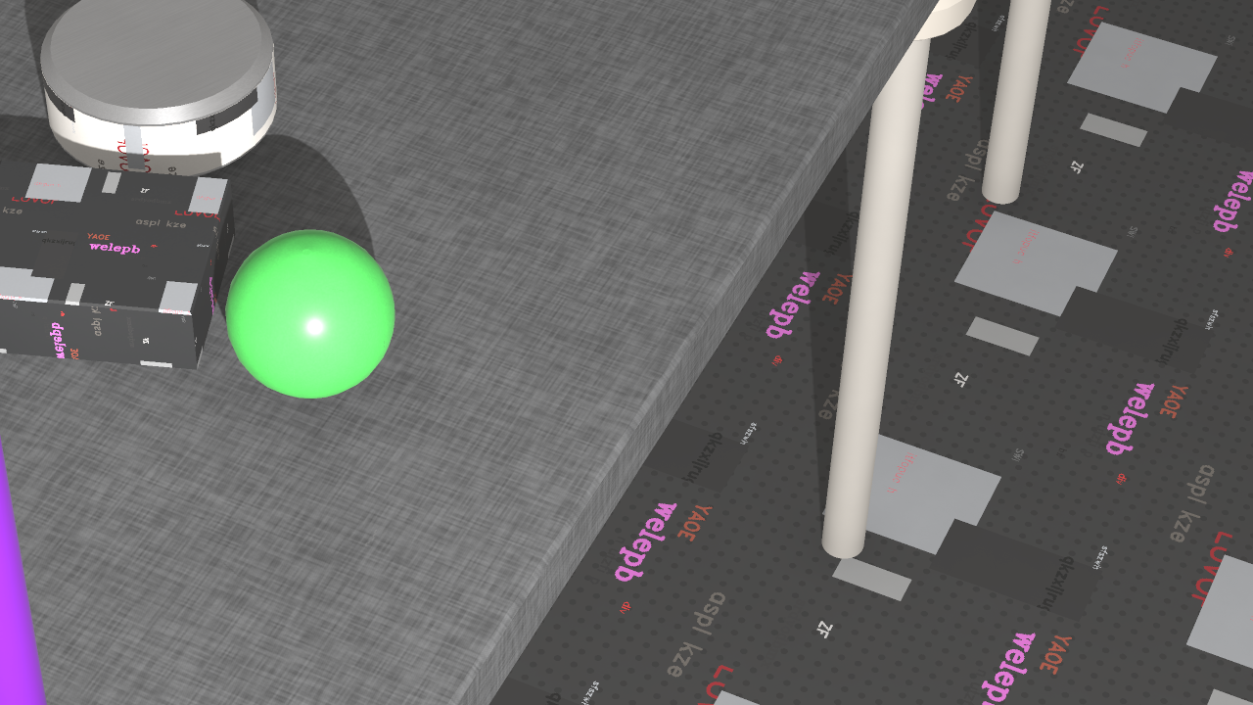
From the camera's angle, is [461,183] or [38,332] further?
[461,183]

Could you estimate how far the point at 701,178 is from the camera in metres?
1.083

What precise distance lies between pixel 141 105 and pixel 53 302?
9.7cm

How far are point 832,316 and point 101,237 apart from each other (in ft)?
3.700

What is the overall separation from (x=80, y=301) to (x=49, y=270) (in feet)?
0.063

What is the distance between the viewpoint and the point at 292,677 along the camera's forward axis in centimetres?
91.0

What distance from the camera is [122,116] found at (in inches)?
41.28

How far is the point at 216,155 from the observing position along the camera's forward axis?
106.8cm

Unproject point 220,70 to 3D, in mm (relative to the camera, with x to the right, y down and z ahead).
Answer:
(-148, -103, 1065)

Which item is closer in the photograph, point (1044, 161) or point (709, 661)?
point (709, 661)

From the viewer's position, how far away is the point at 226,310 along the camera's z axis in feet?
3.208

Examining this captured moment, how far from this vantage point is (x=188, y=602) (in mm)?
931

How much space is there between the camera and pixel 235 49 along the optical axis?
42.26 inches

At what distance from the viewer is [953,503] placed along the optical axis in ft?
6.442

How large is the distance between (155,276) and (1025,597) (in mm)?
1019

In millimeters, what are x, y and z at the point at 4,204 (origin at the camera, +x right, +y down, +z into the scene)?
(-217, -52, 1021)
